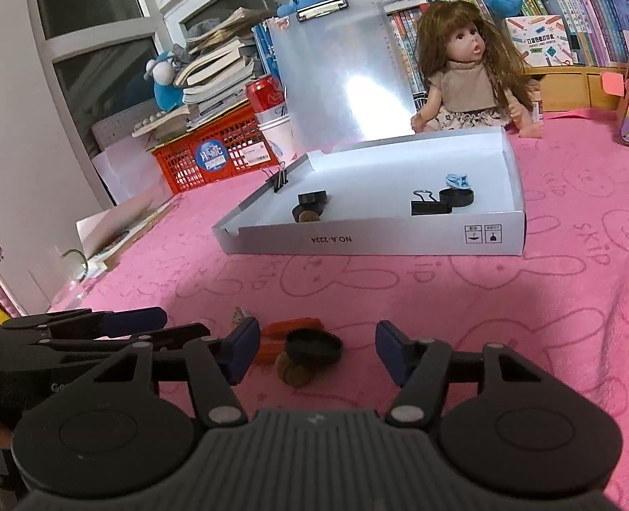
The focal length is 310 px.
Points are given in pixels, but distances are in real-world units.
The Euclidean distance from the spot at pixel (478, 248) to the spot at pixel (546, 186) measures 0.139 meters.
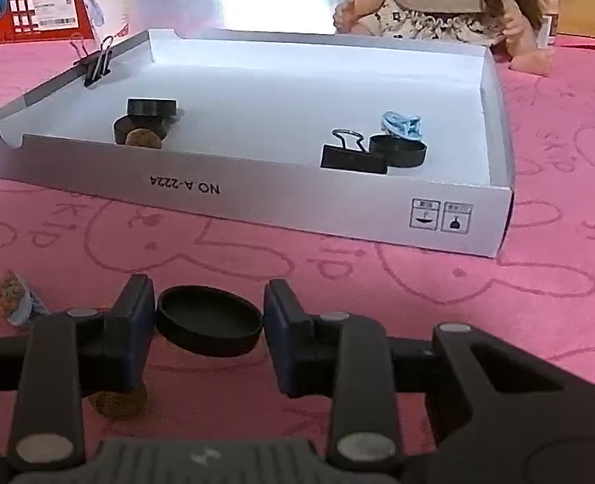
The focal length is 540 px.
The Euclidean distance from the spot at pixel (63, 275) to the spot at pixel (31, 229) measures 0.049 meters.
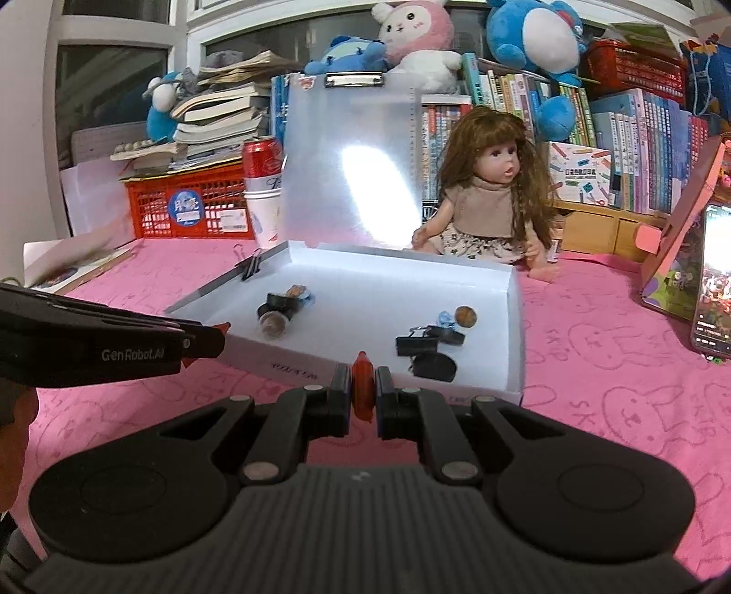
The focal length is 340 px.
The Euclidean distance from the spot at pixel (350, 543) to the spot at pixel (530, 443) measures 0.043 meters.
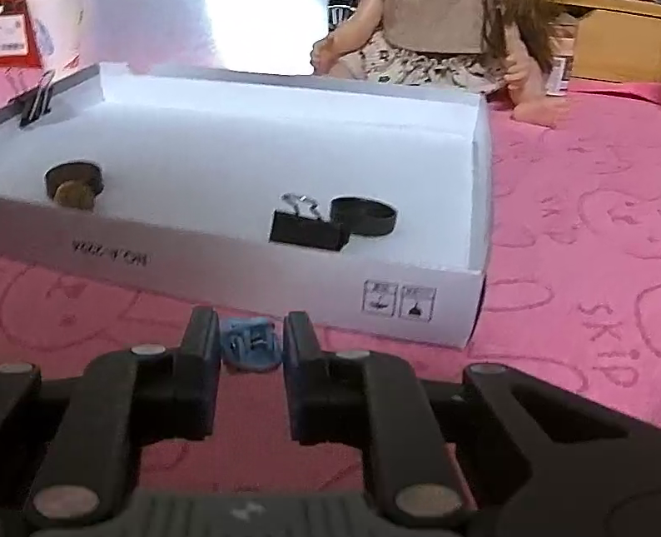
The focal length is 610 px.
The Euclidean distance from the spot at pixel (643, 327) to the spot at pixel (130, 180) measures 0.285 meters.
